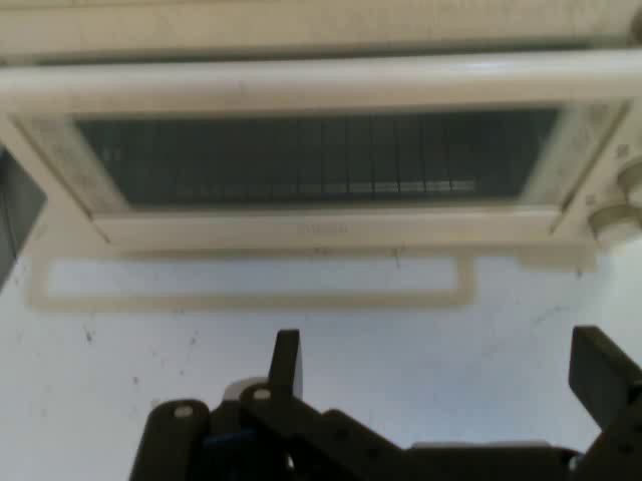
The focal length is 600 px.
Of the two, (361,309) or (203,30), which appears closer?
(203,30)

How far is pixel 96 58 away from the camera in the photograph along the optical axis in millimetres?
335

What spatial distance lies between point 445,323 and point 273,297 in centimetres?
15.6

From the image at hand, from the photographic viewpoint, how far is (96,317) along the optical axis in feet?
1.834

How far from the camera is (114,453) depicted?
0.494m

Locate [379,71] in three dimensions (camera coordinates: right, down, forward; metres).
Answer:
(0.028, -0.081, 0.291)

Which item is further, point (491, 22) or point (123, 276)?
point (123, 276)

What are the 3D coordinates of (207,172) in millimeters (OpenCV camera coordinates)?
(-88, -52, 469)

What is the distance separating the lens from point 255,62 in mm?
295

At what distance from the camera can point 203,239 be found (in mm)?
551

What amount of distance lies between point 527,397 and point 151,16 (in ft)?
1.297

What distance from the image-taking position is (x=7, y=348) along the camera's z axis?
0.551 metres

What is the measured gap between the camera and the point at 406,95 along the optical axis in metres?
0.300

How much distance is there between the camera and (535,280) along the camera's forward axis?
54.9 centimetres

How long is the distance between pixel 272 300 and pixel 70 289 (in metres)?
0.192

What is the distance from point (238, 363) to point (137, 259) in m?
0.150
